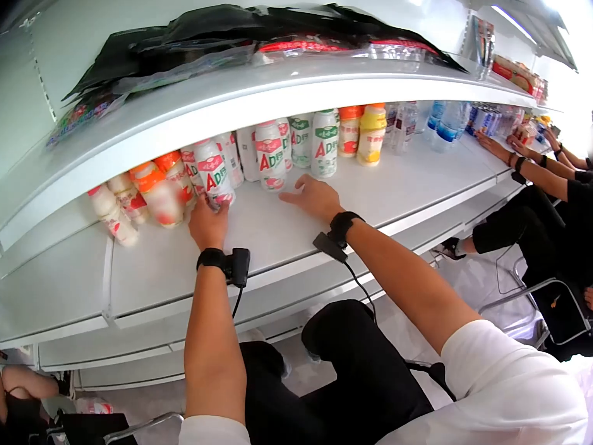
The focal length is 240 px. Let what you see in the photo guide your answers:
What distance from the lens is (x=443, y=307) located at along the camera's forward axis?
0.812 feet

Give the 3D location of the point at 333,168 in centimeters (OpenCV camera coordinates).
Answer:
(8.9, -13.3, 57.4)

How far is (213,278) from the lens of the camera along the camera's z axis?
0.361 metres

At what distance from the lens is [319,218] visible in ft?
1.486

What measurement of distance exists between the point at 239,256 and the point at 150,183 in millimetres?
239

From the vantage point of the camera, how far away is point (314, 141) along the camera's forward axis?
51.8cm

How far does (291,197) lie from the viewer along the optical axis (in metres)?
0.499

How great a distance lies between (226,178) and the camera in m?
0.496

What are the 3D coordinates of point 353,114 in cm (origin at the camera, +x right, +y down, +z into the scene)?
(14.1, -27.1, 54.4)

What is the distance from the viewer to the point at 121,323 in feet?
1.234

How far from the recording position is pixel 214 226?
458mm

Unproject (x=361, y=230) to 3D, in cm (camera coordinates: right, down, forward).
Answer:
(10.9, 1.3, 39.3)

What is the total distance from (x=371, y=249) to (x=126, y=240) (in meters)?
0.535

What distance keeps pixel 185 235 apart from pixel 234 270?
18.0cm

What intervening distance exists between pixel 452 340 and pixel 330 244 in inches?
11.10

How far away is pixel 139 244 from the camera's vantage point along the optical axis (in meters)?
0.473
